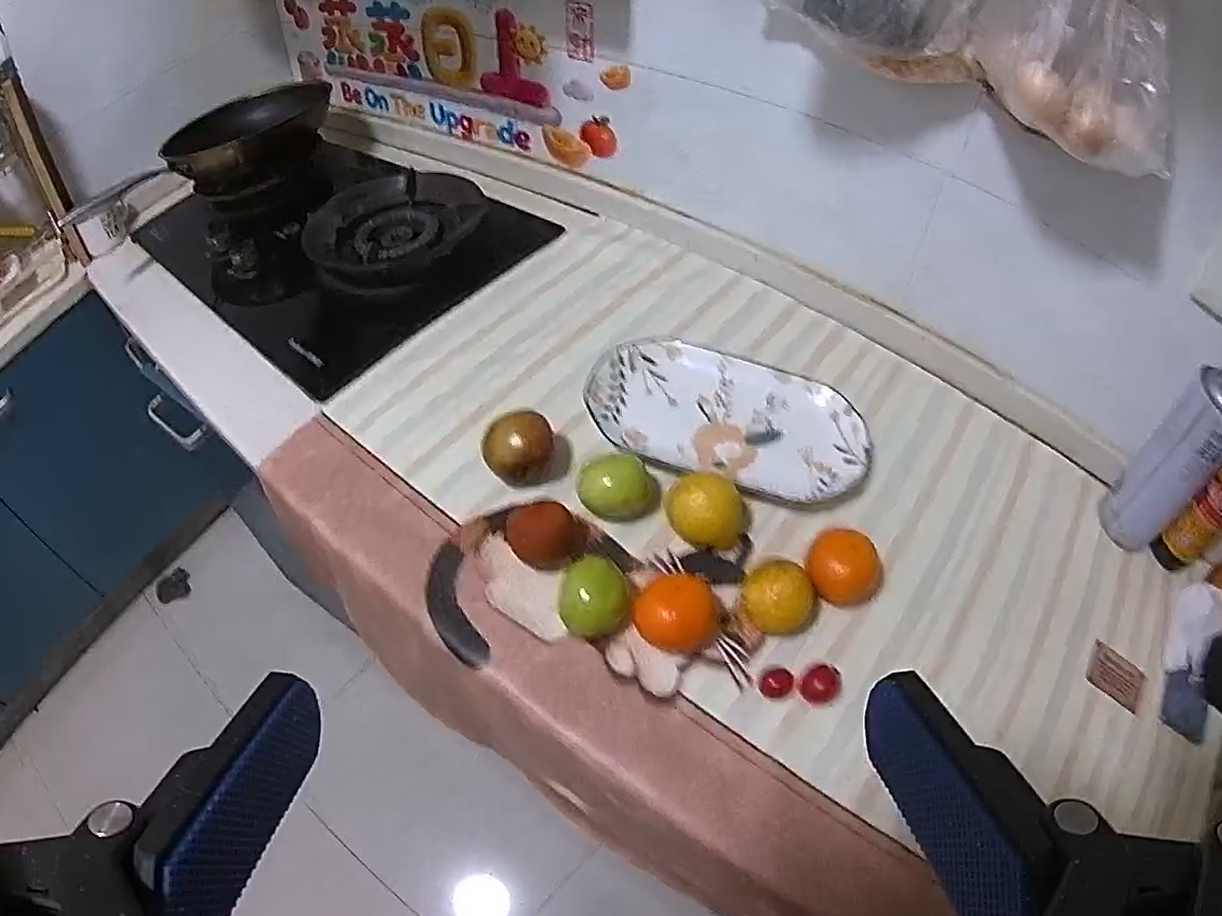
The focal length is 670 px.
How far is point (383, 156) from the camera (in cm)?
103.0
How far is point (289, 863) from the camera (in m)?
1.044
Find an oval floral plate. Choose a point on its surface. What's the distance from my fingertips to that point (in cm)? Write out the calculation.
Where the fingertips would meet: pixel (590, 655), depth: about 13.1 cm
Oval floral plate: pixel (679, 403), depth: about 65.7 cm
Ahead = object depth - fingertip depth = 65.7 - 13.1 = 52.6 cm
Right of the fingertips: about 8.8 cm
Down from the fingertips: about -11.3 cm
Distance = sqrt(ahead^2 + right^2 + down^2) = sqrt(52.6^2 + 8.8^2 + (-11.3)^2) = 54.5 cm
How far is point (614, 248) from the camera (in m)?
0.827
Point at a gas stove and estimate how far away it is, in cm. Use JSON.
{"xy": [324, 324], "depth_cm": 74.5}
